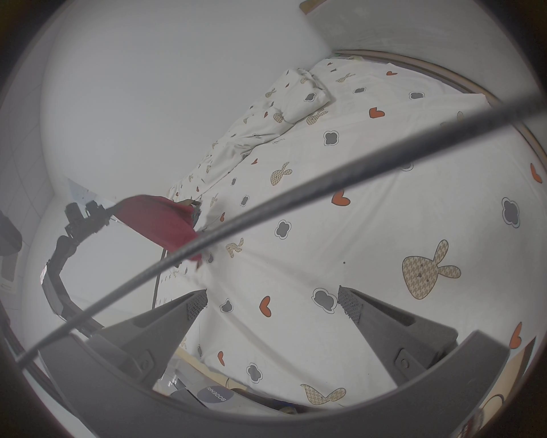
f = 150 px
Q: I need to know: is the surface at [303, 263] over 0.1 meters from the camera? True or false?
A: true
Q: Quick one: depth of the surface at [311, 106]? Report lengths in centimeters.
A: ~42.3 centimeters
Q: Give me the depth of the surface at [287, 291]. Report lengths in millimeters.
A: ~268 millimeters
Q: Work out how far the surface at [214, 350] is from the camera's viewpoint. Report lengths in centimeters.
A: ~32.9 centimeters
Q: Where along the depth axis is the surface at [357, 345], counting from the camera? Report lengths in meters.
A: ~0.153 meters
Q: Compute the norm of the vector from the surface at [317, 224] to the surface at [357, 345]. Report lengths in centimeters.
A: ~21.7 centimeters
